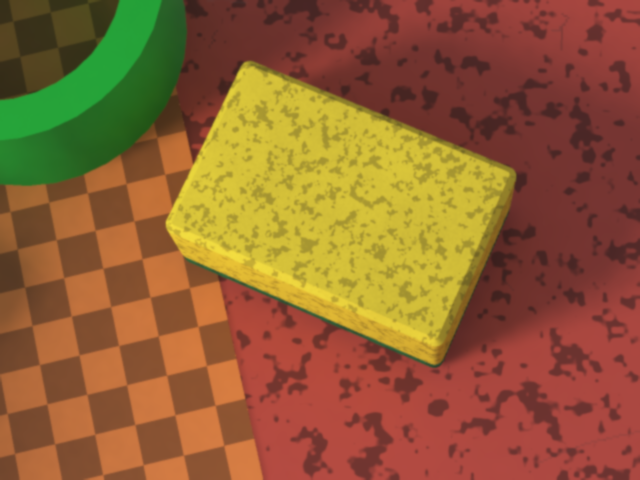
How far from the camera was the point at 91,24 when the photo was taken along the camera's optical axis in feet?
1.748

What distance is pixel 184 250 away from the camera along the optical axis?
1.619ft

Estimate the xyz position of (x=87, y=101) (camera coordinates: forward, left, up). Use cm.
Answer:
(47.5, 6.7, 4.0)

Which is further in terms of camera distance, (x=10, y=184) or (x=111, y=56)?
(x=10, y=184)

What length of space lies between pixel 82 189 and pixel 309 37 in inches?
3.43

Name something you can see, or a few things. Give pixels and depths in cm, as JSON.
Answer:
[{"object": "sponge", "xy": [342, 213], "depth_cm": 47.0}]

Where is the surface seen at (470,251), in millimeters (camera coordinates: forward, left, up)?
(465, -43, -3)

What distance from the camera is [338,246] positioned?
0.468m

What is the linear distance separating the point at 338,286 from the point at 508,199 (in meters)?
0.057

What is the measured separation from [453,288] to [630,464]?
81 millimetres

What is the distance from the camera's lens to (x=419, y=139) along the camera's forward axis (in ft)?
1.556

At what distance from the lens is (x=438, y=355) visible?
1.567 feet

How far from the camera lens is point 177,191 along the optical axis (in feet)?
1.698

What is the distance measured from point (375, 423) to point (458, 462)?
0.027 meters

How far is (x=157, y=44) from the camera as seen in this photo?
1.606 ft

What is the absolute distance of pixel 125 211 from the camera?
0.517m

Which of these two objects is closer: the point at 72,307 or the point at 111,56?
the point at 111,56
